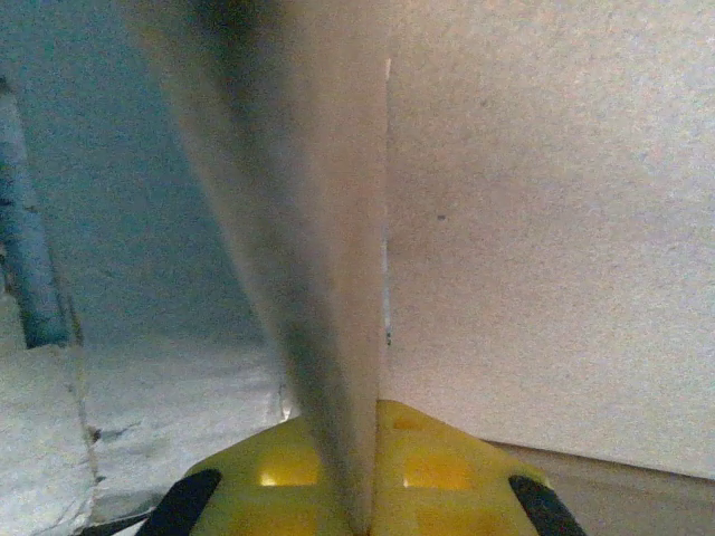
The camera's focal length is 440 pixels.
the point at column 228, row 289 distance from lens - 108 millimeters
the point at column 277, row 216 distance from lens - 98 millimeters
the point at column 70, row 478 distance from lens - 109 millimeters
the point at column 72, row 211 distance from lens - 94 millimeters
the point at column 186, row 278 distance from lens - 104 millimeters
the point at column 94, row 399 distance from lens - 108 millimeters
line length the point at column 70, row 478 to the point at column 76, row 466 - 3 millimeters
